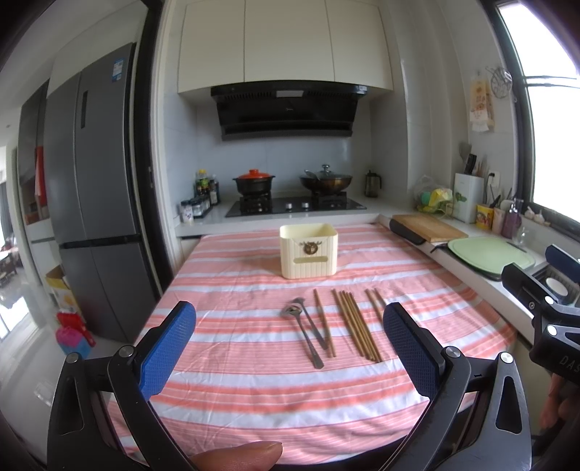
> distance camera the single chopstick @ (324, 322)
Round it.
About 18 inches.
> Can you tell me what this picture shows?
A gripper with blue-padded jaws faces a pink-striped surface holding a cream container, spoons and wooden sticks, in a kitchen with a stove and a tall grey fridge.
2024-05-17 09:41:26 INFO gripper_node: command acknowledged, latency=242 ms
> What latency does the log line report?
242 ms
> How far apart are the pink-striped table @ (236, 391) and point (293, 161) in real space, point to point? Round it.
About 57 inches.
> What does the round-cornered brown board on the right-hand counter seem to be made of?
Wood
